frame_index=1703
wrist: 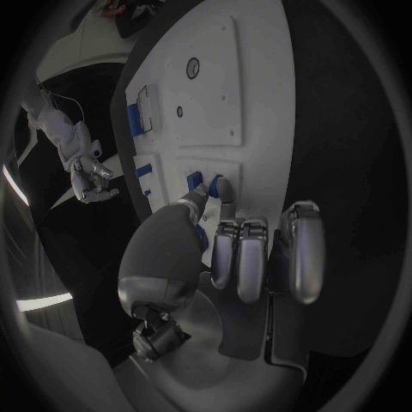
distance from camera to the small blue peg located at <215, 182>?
13.8 cm

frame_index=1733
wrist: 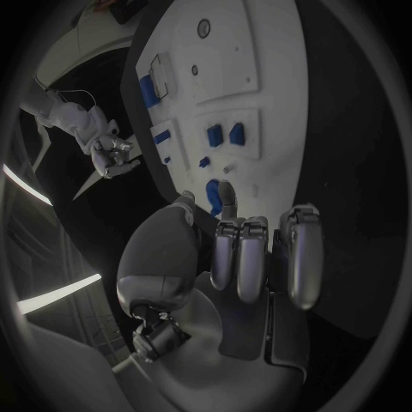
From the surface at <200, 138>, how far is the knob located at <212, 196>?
9.4 cm

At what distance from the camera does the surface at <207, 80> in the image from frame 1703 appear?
10.2 cm

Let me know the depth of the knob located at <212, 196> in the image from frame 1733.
24.2 cm

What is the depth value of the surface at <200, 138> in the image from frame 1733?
19.5 cm

